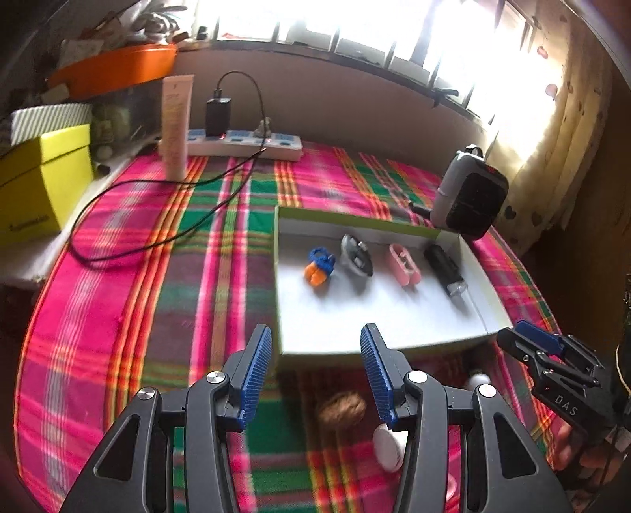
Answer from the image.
Could you estimate how far the tall cream tube at <176, 126> is from the camera, in metres?
Answer: approximately 0.226 meters
From this vantage point, how far off is the surface at <205, 340>, in metres?
Answer: approximately 0.158 meters
From where this photo was taken, how far away is the surface at <328, 459>, in metres?
Answer: approximately 0.121 meters
How far is the pink clip at <403, 263> from me, looking through this camera, in metres?
Answer: approximately 0.247 meters
I want to know how far the brown walnut at <342, 409> is from the black cylinder at <444, 266>. In metres, please.
Answer: approximately 0.206 meters
The pink clip at <403, 263> to the grey space heater at <469, 197>, how far, in metres?
Answer: approximately 0.168 meters
Along the viewing direction, how far away is the brown walnut at <342, 409>, in metres?
Answer: approximately 0.124 meters
Tell me how far into the scene the surface at <373, 353> sits, measured from the camera. In metres, please.
Answer: approximately 0.095 meters
